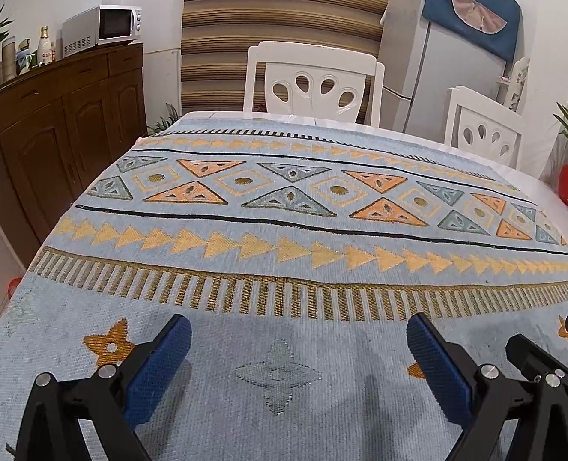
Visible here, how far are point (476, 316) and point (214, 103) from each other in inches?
73.81

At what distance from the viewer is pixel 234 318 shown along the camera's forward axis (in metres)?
0.15

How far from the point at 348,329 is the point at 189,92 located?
75.17 inches

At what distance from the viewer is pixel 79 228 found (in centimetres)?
19.2

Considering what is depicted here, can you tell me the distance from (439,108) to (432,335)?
1275 mm

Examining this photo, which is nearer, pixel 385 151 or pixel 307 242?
pixel 307 242

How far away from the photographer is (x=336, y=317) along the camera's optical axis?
15.8 centimetres

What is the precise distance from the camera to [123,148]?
4.381ft

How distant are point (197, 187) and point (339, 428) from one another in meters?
0.24

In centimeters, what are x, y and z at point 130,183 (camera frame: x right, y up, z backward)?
(-16.9, 5.3, -25.2)

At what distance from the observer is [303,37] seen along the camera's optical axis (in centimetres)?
134.5

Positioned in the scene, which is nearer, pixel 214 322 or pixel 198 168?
pixel 214 322

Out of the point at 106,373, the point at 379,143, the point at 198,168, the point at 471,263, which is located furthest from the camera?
the point at 379,143

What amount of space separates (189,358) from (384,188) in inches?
10.25

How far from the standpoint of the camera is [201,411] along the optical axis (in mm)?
106

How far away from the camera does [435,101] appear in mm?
967

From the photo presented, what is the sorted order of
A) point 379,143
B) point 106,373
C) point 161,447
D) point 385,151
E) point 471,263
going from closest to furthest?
point 106,373
point 161,447
point 471,263
point 385,151
point 379,143

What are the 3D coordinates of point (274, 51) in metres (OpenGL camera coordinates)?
(-0.030, 0.461, -0.566)

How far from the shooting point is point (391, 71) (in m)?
1.08

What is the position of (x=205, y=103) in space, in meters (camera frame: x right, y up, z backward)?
(-0.556, 0.892, -1.647)

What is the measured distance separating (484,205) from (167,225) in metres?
0.39

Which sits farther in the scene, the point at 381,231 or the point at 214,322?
the point at 381,231

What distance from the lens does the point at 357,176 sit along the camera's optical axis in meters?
0.30
